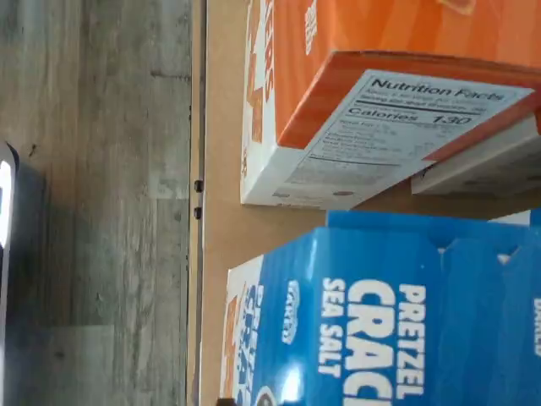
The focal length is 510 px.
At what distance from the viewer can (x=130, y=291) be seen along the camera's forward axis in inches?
39.32

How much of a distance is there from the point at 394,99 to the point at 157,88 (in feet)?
3.274

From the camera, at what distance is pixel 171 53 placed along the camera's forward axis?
1.099m

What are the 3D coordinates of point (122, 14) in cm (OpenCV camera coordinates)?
(-33.0, -42.1, 109.5)

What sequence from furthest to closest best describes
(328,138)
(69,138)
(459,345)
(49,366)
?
(69,138) > (49,366) > (328,138) > (459,345)

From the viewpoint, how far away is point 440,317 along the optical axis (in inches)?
4.34

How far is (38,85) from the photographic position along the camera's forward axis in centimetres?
103.6

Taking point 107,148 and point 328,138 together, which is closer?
point 328,138

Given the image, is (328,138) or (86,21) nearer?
(328,138)

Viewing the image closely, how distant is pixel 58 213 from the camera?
1.000 m

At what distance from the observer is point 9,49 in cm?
103.8

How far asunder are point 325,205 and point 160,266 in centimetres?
76.0

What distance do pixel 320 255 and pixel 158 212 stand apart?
0.957 meters

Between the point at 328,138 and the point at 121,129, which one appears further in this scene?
the point at 121,129

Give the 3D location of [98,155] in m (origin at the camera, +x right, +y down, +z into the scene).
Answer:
(-0.362, -0.115, 1.033)

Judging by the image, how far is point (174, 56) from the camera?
109.9 centimetres

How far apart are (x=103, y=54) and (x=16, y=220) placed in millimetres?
381

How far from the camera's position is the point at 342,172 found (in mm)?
235

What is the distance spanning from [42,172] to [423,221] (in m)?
1.023

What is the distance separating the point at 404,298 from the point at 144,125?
3.339ft

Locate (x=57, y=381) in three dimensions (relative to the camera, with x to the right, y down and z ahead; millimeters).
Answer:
(-406, 311, 948)

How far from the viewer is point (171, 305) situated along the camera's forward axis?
1.008 metres

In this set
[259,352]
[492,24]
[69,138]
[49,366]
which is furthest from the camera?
[69,138]
